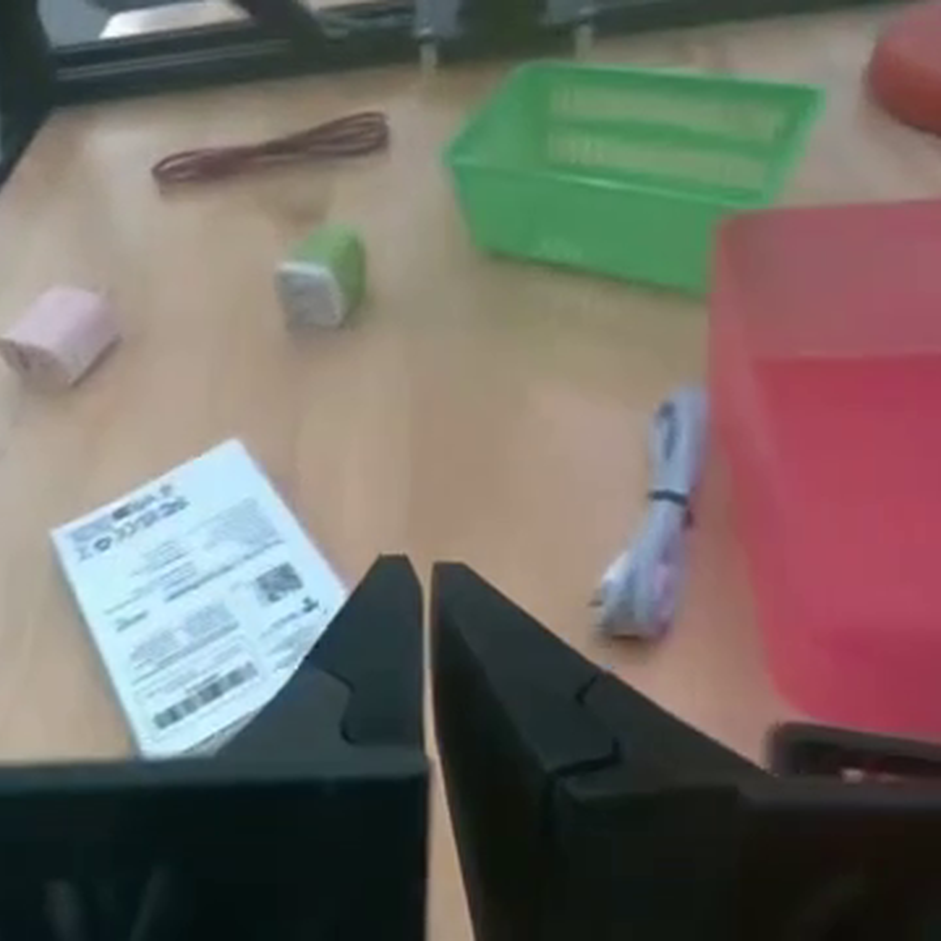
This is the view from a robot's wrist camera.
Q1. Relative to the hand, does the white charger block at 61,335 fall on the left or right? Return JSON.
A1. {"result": "left"}

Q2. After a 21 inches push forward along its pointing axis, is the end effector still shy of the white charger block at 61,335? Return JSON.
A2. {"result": false}

